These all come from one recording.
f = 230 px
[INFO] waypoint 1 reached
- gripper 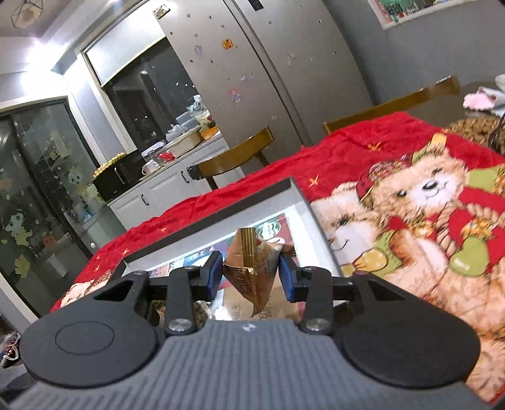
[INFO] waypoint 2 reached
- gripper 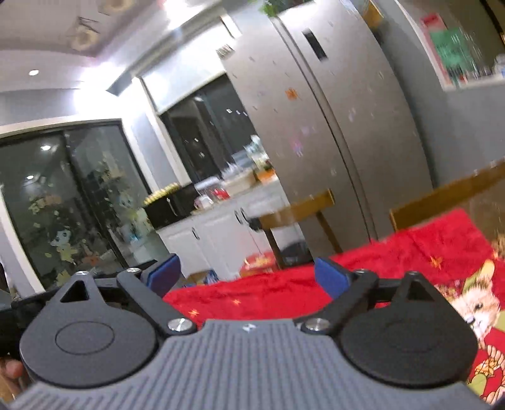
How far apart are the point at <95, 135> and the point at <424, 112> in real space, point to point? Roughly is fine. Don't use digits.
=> Two thousand seven hundred fifty-six millimetres.
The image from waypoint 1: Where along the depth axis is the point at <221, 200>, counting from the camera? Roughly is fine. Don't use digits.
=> Four hundred eighty-three millimetres.
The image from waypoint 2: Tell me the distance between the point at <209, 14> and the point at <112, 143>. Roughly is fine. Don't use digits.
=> One thousand six hundred ninety-one millimetres.
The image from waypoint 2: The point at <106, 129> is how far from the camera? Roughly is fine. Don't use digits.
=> Two thousand one hundred forty-two millimetres.
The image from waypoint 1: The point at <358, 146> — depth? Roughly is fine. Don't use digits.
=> Three hundred seventy-six millimetres.
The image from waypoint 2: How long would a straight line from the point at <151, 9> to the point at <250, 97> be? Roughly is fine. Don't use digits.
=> One thousand three hundred fifty-one millimetres.
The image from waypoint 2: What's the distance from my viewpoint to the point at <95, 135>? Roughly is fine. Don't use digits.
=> One thousand nine hundred seventy millimetres.
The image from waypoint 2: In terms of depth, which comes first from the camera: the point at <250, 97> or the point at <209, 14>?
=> The point at <250, 97>.
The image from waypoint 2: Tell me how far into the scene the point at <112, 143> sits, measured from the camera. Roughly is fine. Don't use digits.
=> Two thousand one hundred eighty-six millimetres.
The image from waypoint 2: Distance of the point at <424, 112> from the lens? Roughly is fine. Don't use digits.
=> Nine hundred ninety-six millimetres.
